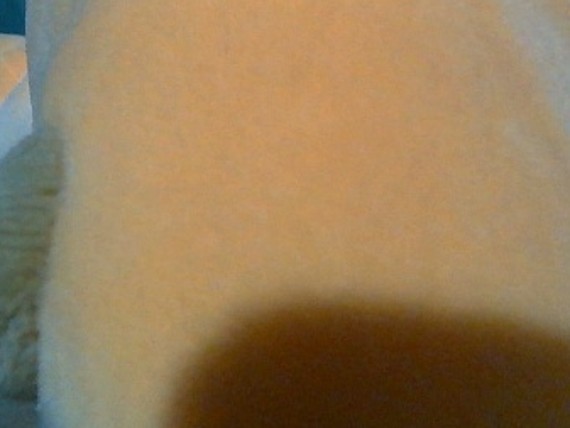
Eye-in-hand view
Input: Checking: how far is the surface at 398,317 from my camera right now? Give it in cm.
Output: 5.6 centimetres
Input: Along the viewing direction, how far away is the surface at 328,384? Give it in cm.
Output: 5.5 centimetres
Input: Can you estimate how far the surface at 290,330 is from the surface at 134,401? Give it in cm.
Output: 1.5 centimetres
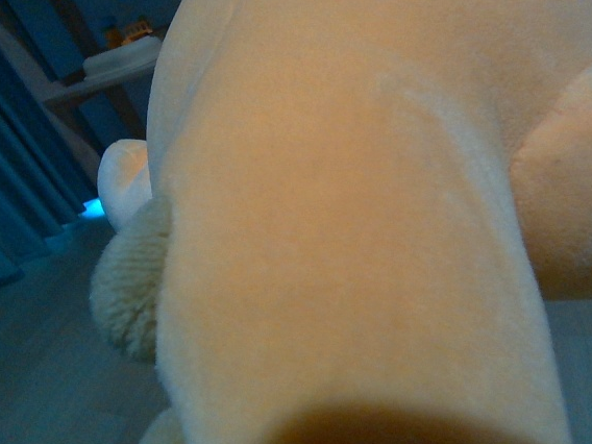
Input: Checking: how far is the surface at 577,189 from my camera right now? Give it in cm.
Output: 7.9 centimetres
Input: Along the viewing direction, how far away is the surface at 261,429? Give it in cm.
Output: 6.2 centimetres
Input: Can you estimate how far the surface at 577,189 is from the surface at 531,31? Give it in cm.
Output: 3.3 centimetres
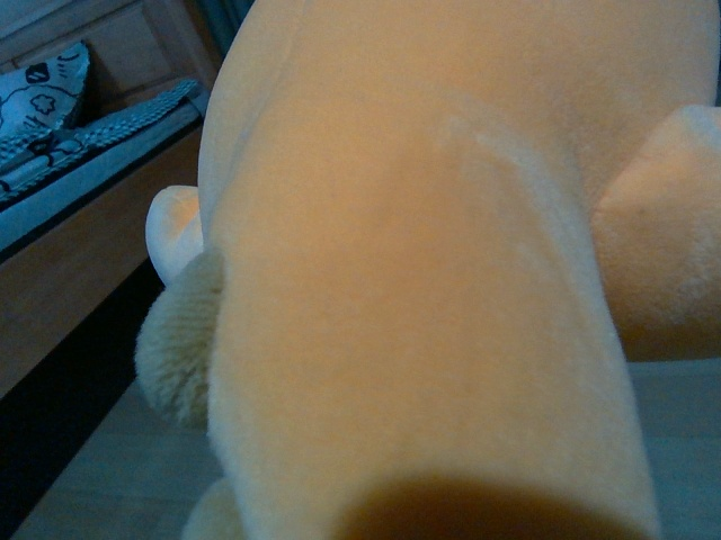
Input: Checking: how far is the surface at 594,68 from my camera right now? Give it in cm.
Output: 7.5 centimetres
Input: Along the viewing direction, how far away is the surface at 614,278? Give it in cm.
Output: 8.2 centimetres
Input: Can you estimate how far the surface at 704,317 is from the surface at 640,452? Give it in cm.
Output: 3.1 centimetres
